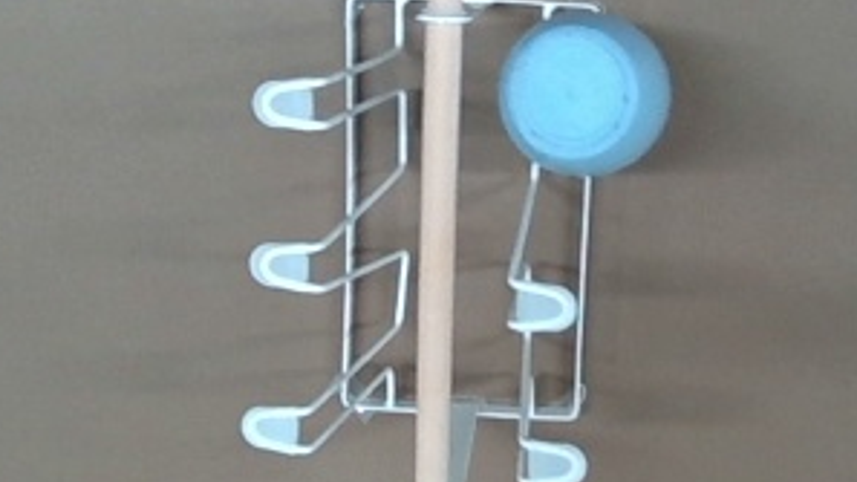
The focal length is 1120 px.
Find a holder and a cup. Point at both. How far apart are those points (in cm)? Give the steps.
Holder: pixel (543, 307), depth ~ 45.6 cm
Cup: pixel (587, 93), depth ~ 43.4 cm
Gap across the image ~ 8.6 cm
Depth gap = 45.6 - 43.4 = 2.2 cm
Total distance = sqrt(gap across the image**2 + depth gap**2) = sqrt(8.6**2 + 2.2**2) = 8.9 cm
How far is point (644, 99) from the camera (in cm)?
44.2
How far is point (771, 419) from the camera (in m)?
0.628
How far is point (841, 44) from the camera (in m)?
0.585
